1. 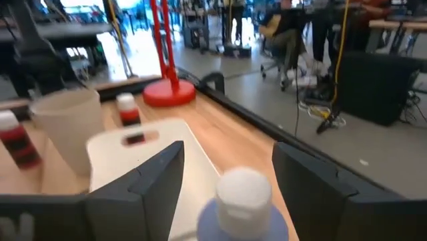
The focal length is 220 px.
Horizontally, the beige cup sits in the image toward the left.
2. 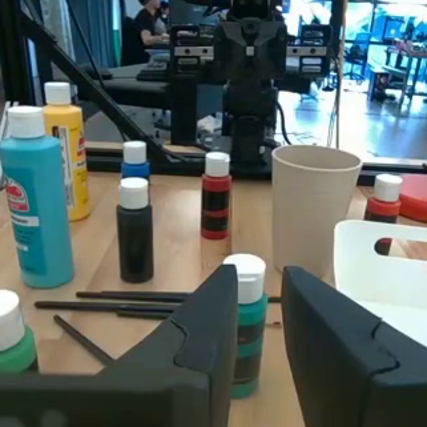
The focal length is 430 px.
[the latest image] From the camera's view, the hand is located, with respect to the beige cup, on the left.
